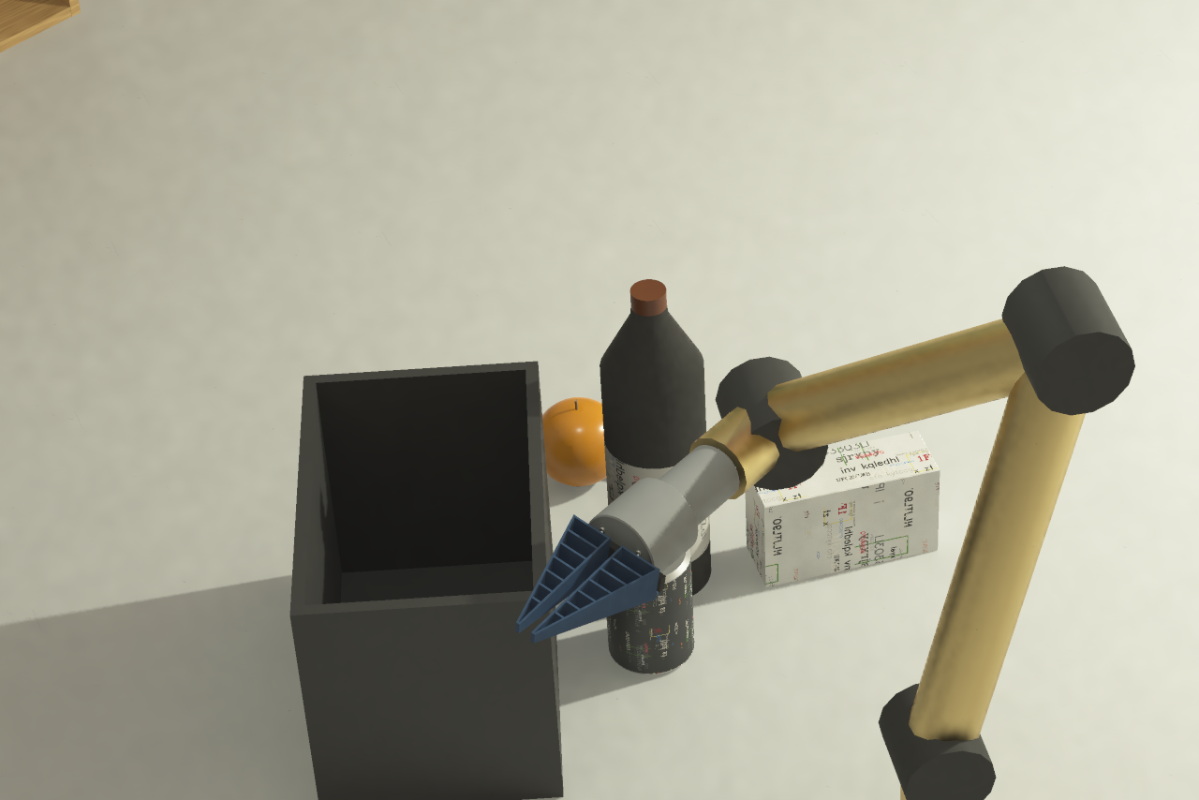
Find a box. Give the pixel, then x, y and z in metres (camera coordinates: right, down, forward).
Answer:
[848,511], at (0.216, 0.097, 2.655)

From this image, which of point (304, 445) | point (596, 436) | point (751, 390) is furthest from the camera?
point (596, 436)

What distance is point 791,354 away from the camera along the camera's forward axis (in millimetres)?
2942

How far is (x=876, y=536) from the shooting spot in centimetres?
268.2

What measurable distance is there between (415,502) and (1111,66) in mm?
1058

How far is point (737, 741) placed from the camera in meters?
2.54

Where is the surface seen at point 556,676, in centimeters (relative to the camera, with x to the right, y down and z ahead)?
(-3.5, 23.0, 253.9)

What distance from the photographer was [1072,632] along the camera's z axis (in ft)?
8.60

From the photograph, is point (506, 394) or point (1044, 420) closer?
point (1044, 420)

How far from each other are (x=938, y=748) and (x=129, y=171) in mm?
1312

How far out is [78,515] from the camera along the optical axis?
280.8 centimetres

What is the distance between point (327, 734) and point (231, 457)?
19.14 inches

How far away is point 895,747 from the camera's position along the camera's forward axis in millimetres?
2330

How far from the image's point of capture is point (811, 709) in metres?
2.56

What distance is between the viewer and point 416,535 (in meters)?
2.70

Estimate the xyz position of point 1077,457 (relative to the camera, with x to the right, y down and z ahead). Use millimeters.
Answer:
(439, 53, 2802)

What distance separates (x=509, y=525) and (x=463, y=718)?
29.6 cm

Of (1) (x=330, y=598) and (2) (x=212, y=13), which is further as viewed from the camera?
(2) (x=212, y=13)
